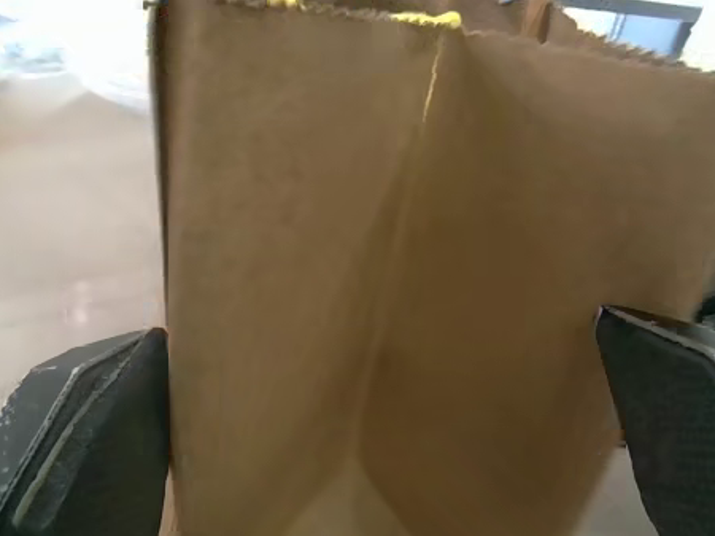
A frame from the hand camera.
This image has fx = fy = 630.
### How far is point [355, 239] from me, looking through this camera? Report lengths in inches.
4.5 in

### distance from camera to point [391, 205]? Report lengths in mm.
121 mm

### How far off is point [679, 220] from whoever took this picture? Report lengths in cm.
9.8 cm

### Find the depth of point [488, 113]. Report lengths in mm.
111 mm

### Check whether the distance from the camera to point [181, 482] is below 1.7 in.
No

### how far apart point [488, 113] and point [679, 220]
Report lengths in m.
0.035 m

